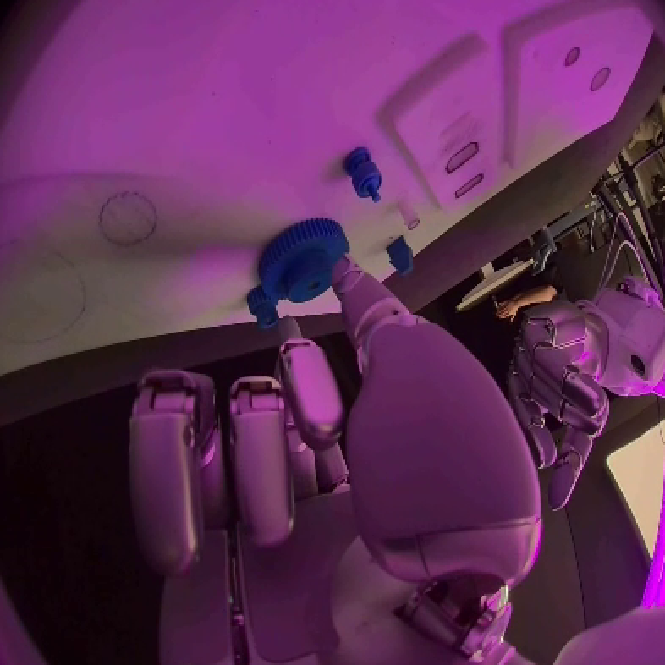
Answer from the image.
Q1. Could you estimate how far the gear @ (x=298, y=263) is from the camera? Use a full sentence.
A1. The gear @ (x=298, y=263) appears at a camera distance of 13.2 centimetres.

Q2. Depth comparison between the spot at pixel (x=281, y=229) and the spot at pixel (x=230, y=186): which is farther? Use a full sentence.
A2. Ranking the spot at pixel (x=281, y=229) and the spot at pixel (x=230, y=186) by depth, the farther comes out as the spot at pixel (x=281, y=229).

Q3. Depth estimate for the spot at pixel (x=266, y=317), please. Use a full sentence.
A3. The spot at pixel (x=266, y=317) has a depth from the camera of 16.0 centimetres.

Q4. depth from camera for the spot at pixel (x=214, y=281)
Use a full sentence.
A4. The spot at pixel (x=214, y=281) appears at a camera distance of 12.7 centimetres.

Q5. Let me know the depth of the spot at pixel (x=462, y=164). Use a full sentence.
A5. Measured from the camera, the spot at pixel (x=462, y=164) is 11.5 centimetres away.

